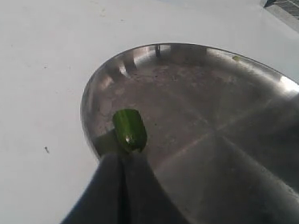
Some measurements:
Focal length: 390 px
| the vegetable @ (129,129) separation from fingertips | 21.0 centimetres |
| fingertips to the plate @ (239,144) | 26.9 centimetres |
